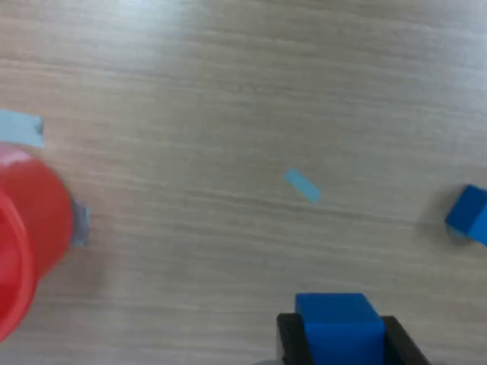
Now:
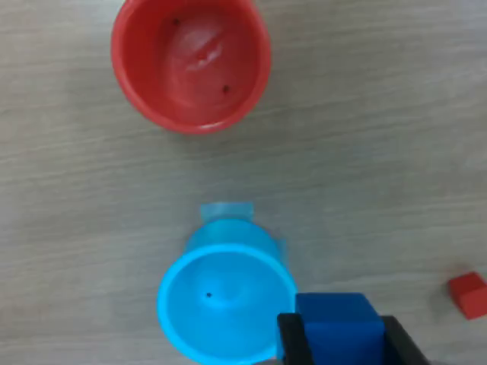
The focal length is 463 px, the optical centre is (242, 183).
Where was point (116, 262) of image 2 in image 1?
out of view
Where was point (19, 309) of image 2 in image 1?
out of view
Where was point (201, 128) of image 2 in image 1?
out of view
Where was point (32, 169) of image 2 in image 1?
out of view
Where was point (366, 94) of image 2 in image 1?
[209, 310]
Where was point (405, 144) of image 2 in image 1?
out of view
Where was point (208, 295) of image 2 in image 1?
out of view
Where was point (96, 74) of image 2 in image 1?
out of view
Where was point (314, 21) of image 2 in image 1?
[158, 209]
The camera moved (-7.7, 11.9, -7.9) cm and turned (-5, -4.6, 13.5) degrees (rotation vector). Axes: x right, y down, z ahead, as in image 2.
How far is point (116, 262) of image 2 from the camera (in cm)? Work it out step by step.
In image 1: out of view, so can't triangulate
Estimated depth: about 39.9 cm
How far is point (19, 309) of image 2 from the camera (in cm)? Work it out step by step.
In image 1: out of view, so can't triangulate
Estimated depth: about 41.2 cm
